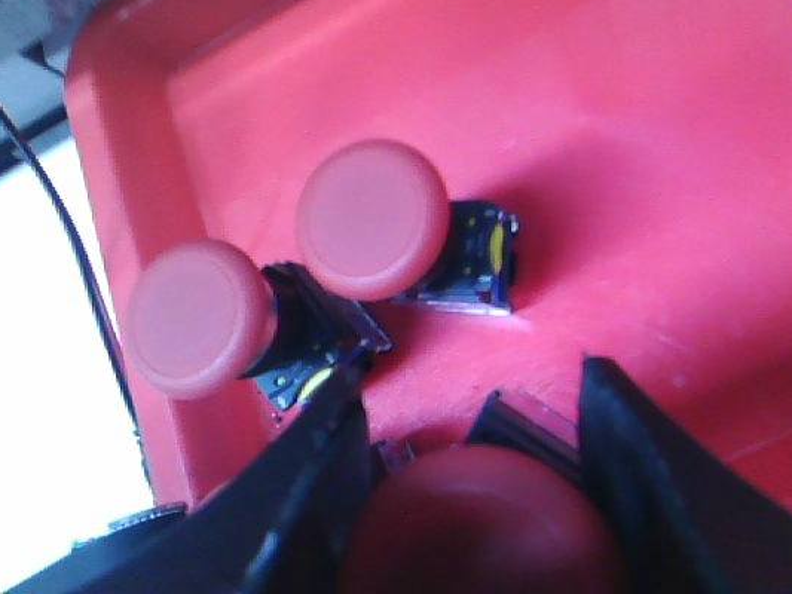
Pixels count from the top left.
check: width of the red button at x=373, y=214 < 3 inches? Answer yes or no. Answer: yes
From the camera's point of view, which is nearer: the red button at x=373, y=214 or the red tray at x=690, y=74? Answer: The nearer one is the red button.
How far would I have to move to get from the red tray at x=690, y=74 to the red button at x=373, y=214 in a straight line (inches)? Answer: 5 inches or so.
